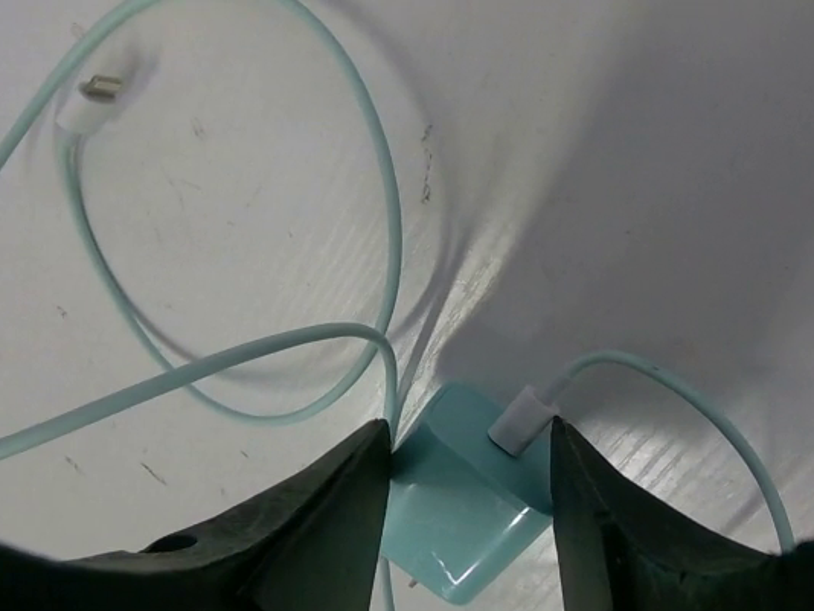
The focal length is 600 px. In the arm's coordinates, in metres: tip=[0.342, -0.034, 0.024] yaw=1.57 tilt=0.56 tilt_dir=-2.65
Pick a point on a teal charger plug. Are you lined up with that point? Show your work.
Teal charger plug: pixel (470, 503)
Going straight down, the gripper lands at: (469, 436)
Offset right in the picture ≈ 0.005 m
Offset up in the picture ≈ -0.009 m
Picture right, in the arm's axes = (cos(yaw), sin(yaw)) = (cos(1.57), sin(1.57)) = (0.001, 1.000)
Picture up, in the arm's axes = (-sin(yaw), cos(yaw)) = (-1.000, 0.001)
Move = offset right × picture right + offset up × picture up = 0.005 × (0.001, 1.000) + (-0.009) × (-1.000, 0.001) = (0.009, 0.005) m
Target = tip + move = (0.342, -0.034) + (0.009, 0.005) = (0.351, -0.029) m
Distance to move = √(0.009² + 0.005²) = 0.010 m
Lined up (within 0.02 m)? 0.010 < 0.02, so yes
